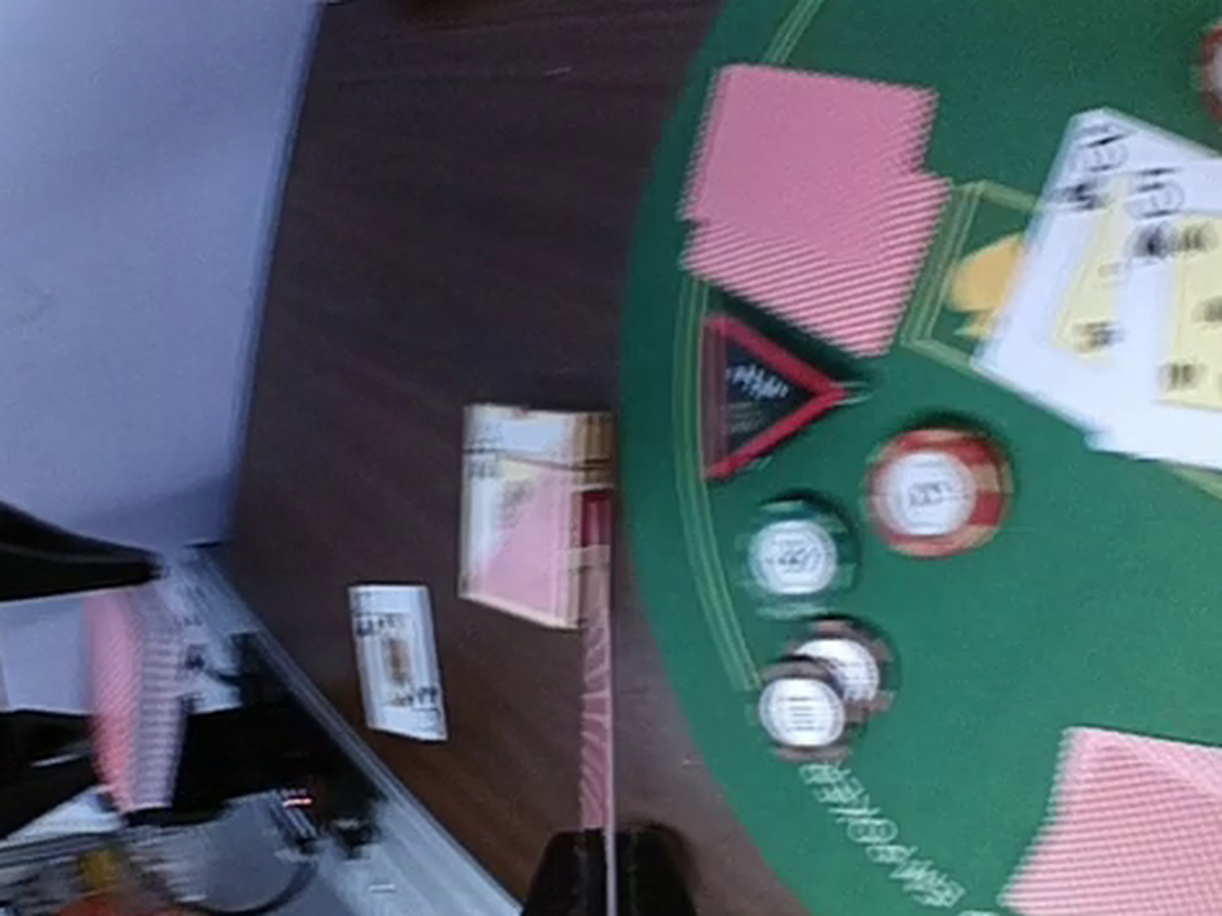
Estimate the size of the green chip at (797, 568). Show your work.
Real size ≈ 4.2 cm
Endpoints: (797, 496), (797, 616)
Size in the image = 616 - 496 = 120 px
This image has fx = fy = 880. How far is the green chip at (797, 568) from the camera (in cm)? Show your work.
Depth = focal length * real size / size in the image = 880 * 4.2 / 120 = 30.8 cm
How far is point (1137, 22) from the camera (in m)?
0.21
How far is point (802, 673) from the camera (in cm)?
28.9
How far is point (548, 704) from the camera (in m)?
0.38
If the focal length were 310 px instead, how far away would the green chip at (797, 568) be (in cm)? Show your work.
Depth = focal length * real size / size in the image = 310 * 4.2 / 120 = 10.8 cm
